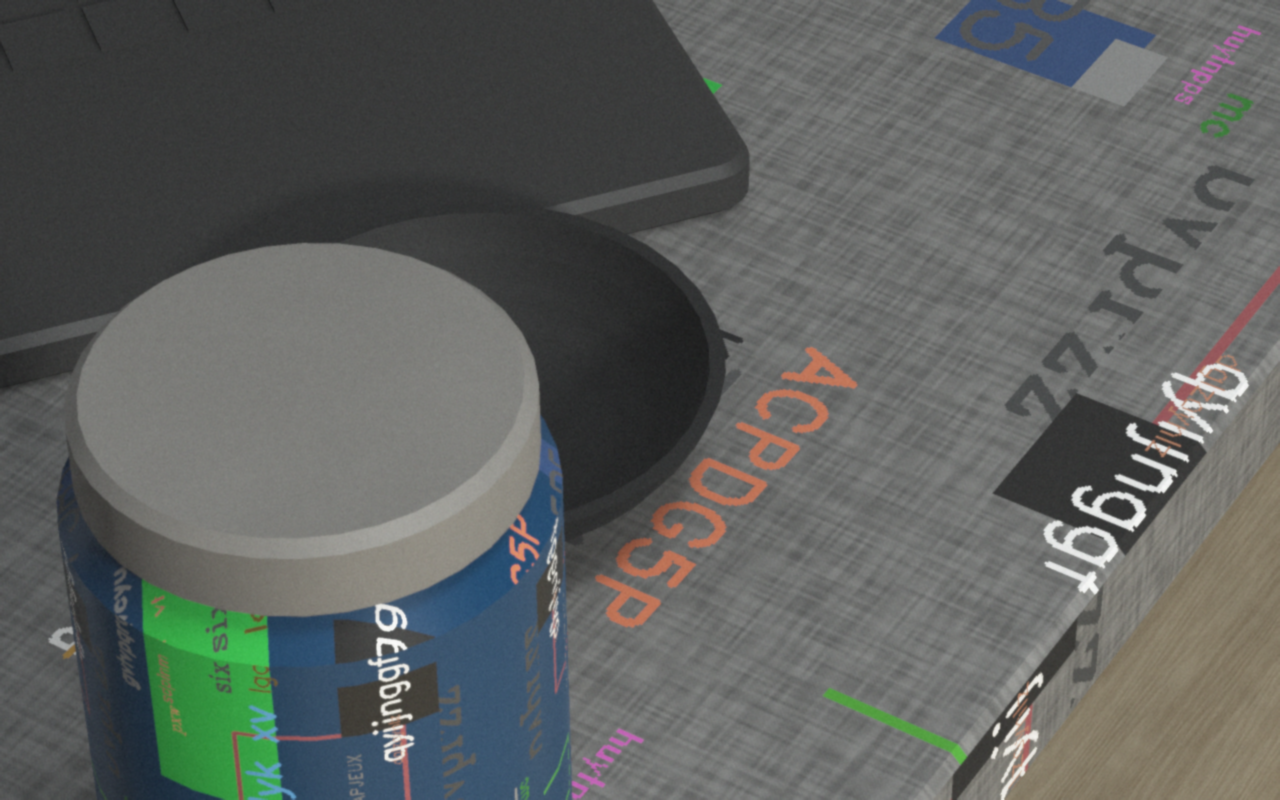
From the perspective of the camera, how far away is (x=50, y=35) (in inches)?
33.92

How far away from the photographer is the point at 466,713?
0.588 metres

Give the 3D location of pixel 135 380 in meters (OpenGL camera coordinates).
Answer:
(-0.072, 0.003, -0.585)

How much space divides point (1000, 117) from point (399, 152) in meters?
0.128

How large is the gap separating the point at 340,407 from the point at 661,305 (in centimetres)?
21.1

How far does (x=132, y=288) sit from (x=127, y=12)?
91 millimetres

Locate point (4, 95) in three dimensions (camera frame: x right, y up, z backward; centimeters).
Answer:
(-13.2, 6.3, -84.8)

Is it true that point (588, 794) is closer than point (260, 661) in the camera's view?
No

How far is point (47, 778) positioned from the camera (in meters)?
0.719

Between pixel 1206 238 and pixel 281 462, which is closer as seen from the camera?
pixel 281 462

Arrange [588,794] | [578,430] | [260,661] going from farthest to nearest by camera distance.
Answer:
[578,430]
[588,794]
[260,661]

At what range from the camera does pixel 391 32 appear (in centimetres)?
86.3

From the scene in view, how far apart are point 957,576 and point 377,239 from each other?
0.134 meters

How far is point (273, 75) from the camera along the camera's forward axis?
2.795 ft

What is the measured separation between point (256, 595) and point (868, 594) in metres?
0.209

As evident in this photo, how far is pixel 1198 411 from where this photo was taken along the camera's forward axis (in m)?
0.788

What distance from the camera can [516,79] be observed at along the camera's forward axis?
85.0 centimetres

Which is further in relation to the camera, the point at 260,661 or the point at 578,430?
the point at 578,430

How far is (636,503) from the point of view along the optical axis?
744mm

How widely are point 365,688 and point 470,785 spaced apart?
0.031 metres

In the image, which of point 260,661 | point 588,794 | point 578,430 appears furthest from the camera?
point 578,430

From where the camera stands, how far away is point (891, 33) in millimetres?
881

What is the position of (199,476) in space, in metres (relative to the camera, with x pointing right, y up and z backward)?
(-0.061, -0.011, -0.570)
